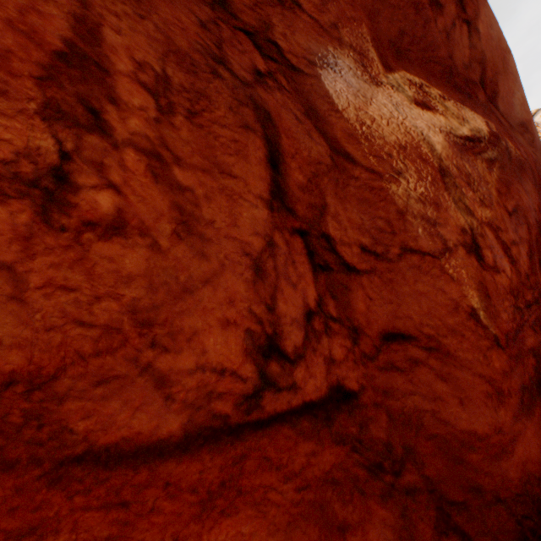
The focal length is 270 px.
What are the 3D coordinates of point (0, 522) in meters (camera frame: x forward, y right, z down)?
(1.19, -1.19, 1.11)

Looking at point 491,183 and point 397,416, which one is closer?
point 397,416

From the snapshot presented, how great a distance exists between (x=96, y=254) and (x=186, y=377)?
0.78 meters

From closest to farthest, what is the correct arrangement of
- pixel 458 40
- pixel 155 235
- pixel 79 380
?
pixel 79 380
pixel 155 235
pixel 458 40

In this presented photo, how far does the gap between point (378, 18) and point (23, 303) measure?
5931mm

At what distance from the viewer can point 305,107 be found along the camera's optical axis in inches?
118

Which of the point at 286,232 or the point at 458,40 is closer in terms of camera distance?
the point at 286,232

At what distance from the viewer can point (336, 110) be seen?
3186 millimetres

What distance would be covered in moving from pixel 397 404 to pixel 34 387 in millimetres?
2845

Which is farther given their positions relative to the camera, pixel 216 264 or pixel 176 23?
pixel 176 23

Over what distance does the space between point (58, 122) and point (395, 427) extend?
343 cm

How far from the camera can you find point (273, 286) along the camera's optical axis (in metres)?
2.03

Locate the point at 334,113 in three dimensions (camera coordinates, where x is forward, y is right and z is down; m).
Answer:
(3.16, 0.75, -1.83)

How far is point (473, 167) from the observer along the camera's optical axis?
12.0 ft

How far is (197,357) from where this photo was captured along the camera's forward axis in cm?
153

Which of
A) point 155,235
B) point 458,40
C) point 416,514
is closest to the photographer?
point 155,235

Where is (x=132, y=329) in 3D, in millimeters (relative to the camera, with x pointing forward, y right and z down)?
(1358, -694, 295)

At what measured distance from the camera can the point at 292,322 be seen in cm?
208

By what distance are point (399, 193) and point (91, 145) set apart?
2.88m

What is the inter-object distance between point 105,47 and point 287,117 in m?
1.53

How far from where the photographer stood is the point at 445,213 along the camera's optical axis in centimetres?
313

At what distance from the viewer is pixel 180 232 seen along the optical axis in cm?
159

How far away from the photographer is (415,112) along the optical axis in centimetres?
368
